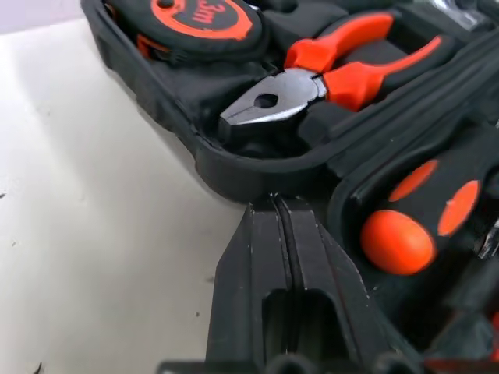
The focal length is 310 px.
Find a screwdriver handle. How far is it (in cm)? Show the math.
Location: (413, 222)
Endpoints: (410, 174), (464, 222)
Size in pixels = sqrt((464 - 410)^2 + (222 - 174)^2) = 72 px
Physical size ≈ 2.3 cm
Depth = focal length * physical size / size in pixels = 310 * 2.3 / 72 = 9.9 cm
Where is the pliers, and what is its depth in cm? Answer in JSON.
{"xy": [327, 78], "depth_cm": 12.3}
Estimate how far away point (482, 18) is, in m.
0.192
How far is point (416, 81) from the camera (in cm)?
12.9
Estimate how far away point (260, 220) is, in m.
0.078
